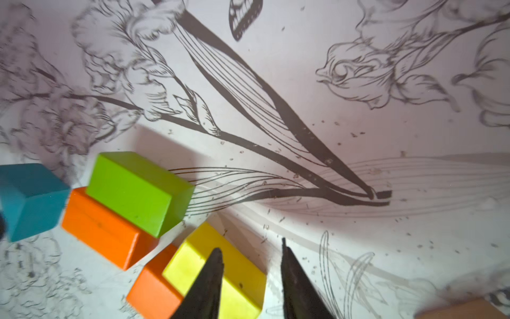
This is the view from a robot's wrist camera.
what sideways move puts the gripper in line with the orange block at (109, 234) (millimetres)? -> 96 mm to the left.
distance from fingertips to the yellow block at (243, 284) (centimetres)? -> 3.0 cm.
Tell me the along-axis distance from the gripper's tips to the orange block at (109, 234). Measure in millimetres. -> 23 mm.
